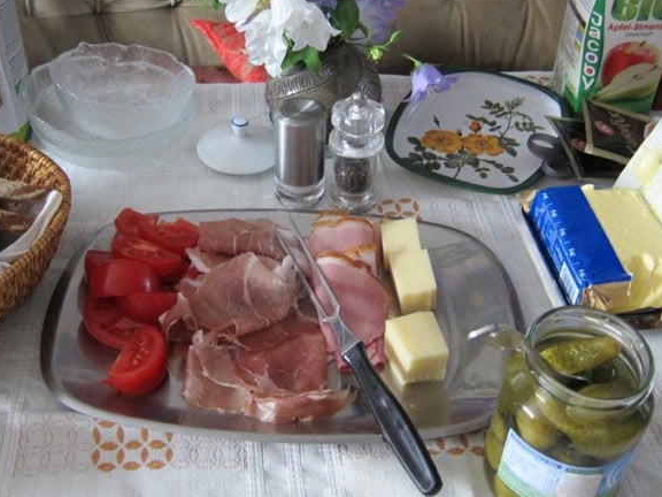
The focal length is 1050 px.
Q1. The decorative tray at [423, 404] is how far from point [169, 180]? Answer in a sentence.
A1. As the crow flies, point [169, 180] to the decorative tray at [423, 404] is 37.1 centimeters.

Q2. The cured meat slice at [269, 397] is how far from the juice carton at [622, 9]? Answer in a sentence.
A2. As the crow flies, the juice carton at [622, 9] to the cured meat slice at [269, 397] is 55.8 centimeters.

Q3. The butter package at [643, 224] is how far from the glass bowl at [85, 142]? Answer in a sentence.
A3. As the crow flies, the glass bowl at [85, 142] to the butter package at [643, 224] is 53.4 centimeters.

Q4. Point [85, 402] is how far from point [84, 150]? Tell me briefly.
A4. As the crow flies, point [84, 150] to point [85, 402] is 31.7 centimeters.

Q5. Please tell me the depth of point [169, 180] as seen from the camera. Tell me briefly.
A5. The camera sees point [169, 180] at a depth of 104.7 centimeters.

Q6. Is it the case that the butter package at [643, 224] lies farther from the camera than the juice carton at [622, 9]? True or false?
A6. false

